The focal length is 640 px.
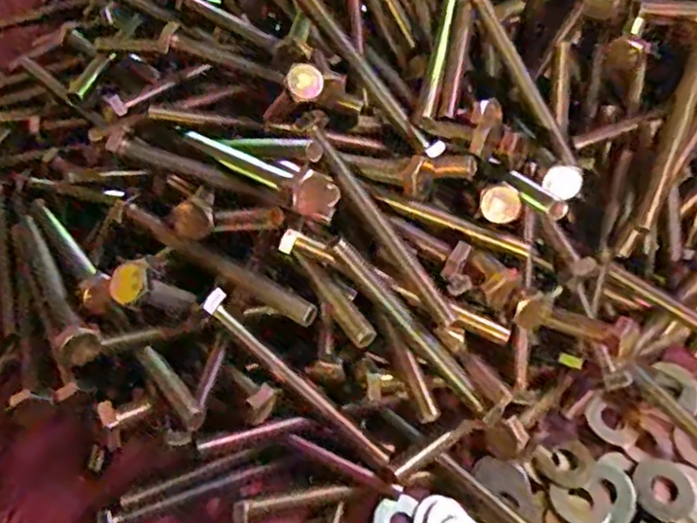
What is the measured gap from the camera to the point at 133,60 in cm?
33.1

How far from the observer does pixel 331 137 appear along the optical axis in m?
0.292

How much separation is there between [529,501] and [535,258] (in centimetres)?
10.6

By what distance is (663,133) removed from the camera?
30.7cm

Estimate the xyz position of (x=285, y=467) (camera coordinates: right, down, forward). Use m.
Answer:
(-0.031, 0.090, 0.301)

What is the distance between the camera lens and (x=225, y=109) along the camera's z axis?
315 mm

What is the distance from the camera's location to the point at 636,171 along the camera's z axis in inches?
12.51

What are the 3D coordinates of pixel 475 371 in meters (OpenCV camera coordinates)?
(0.051, 0.044, 0.287)

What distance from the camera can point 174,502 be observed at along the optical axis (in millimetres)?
286

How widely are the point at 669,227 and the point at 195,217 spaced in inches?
9.27

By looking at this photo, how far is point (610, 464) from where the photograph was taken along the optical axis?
0.320 metres

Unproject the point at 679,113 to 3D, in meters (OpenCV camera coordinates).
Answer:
(0.147, -0.070, 0.304)

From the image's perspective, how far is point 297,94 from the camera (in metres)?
0.264

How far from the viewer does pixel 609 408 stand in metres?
0.331
